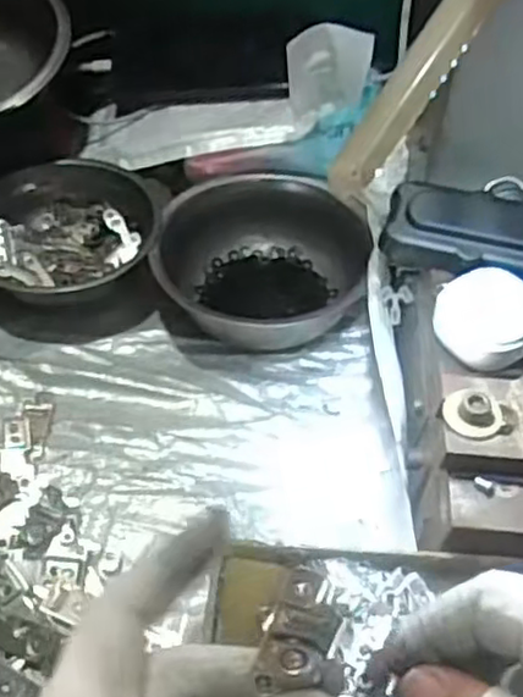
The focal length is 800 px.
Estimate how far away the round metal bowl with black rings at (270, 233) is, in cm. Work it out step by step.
Edges: (149, 254), (371, 254)
True size ≈ 16.9 cm
Size in the image = 371 - 149 = 222 px
Distance from the camera = focal length * true size / size in the image = 800 * 16.9 / 222 = 60.9 cm
